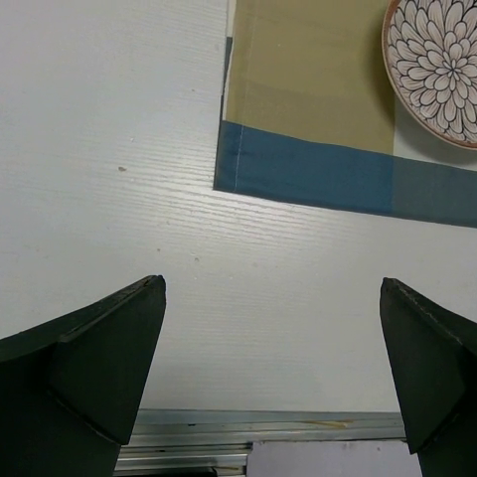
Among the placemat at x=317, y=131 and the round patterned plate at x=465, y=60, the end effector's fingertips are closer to the placemat.
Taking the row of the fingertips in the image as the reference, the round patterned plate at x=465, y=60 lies above it.
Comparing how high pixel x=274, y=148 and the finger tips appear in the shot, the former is higher.
